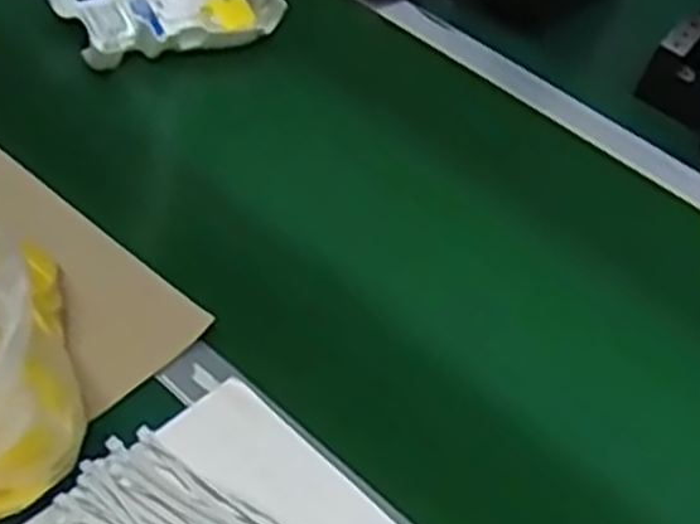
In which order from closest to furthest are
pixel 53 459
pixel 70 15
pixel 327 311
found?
pixel 53 459 < pixel 70 15 < pixel 327 311

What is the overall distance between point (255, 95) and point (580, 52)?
0.353 m

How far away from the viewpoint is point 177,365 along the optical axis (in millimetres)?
622

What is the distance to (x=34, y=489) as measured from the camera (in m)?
0.530

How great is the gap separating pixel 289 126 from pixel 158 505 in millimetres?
661

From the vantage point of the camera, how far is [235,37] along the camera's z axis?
34.91 inches

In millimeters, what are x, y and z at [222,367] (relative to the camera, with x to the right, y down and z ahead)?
(-81, 67, 633)

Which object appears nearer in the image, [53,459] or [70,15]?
[53,459]

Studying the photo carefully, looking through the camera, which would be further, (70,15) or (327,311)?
(327,311)

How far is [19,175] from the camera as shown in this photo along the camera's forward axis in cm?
103.8

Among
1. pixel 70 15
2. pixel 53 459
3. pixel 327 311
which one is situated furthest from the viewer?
pixel 327 311

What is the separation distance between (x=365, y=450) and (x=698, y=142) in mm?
658

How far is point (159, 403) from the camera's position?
23.67 inches

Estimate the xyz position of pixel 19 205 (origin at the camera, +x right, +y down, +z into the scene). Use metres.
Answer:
(-0.360, -0.061, 1.075)

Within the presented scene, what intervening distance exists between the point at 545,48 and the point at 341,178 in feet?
1.059

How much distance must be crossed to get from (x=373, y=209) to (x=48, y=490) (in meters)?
0.778

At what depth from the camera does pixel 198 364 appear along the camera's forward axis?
62.7 centimetres

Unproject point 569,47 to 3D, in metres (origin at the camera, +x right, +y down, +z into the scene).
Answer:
(0.225, -0.221, 1.030)

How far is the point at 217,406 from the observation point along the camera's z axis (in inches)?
23.81

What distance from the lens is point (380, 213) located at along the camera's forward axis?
125.7 centimetres

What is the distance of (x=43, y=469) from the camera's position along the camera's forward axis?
1.712 ft

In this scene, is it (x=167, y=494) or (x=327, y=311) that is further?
(x=327, y=311)

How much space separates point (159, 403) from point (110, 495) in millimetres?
74
